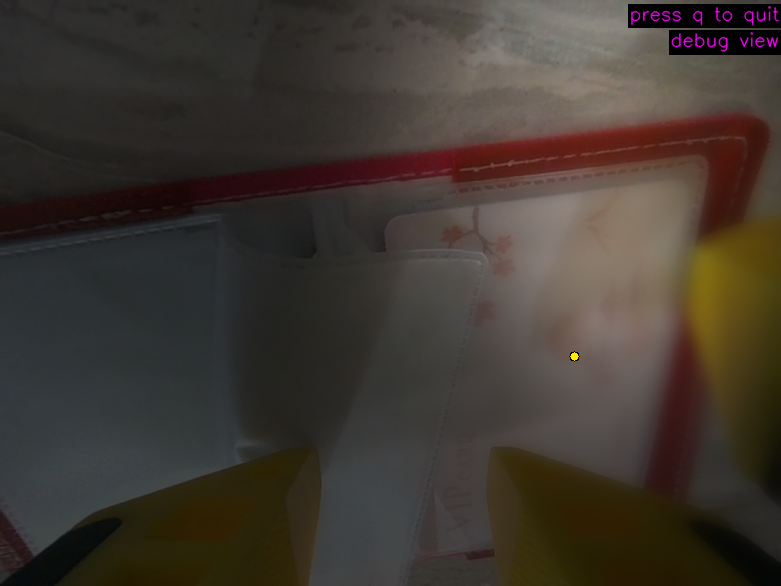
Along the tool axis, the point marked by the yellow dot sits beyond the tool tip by 15 mm.
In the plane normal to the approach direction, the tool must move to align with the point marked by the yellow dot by 35 mm right and 17 mm up.
